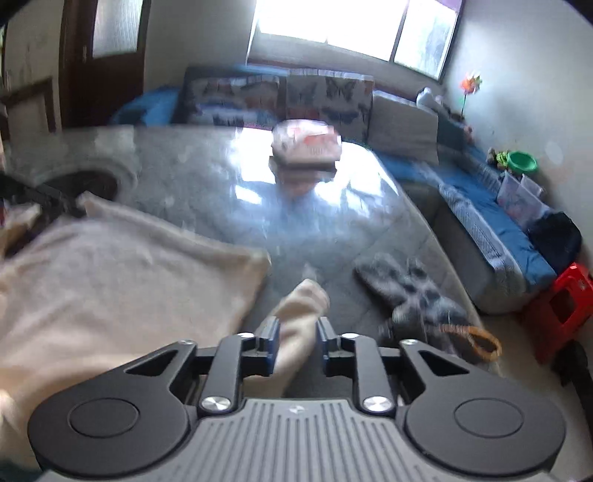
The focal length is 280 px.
> Quick one: depth of the point at x=413, y=141 (millimetres)?
1761
> How far off is the point at x=403, y=352 from whoever took this picture (millimetres)?
80
> Estimate depth: the point at x=153, y=135. I need it in millimetres.
493
> Is the distance from the camera to the point at x=295, y=191 smaller than the distance from the camera to the point at x=505, y=341?
Yes
> What is the distance between the camera and the point at x=296, y=76 (millimetres)?
1527
> From where this photo was taken, how far away is the point at x=196, y=182 (millimetres)?
376
> Can you measure the point at x=153, y=135 to the point at x=295, y=191 (millimetres)?
357
> need distance the point at x=403, y=352 to the point at x=196, y=182
I need it in millimetres.
374
